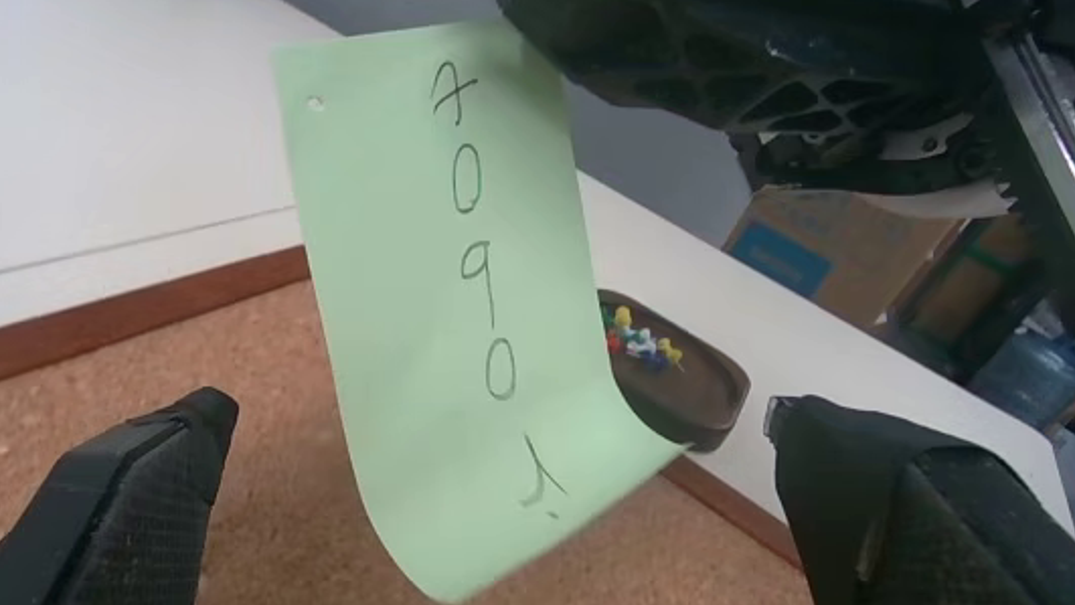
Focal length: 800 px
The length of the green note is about 8 cm.
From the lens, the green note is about 13 cm away.
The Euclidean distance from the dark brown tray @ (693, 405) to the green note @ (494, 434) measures 24 cm.
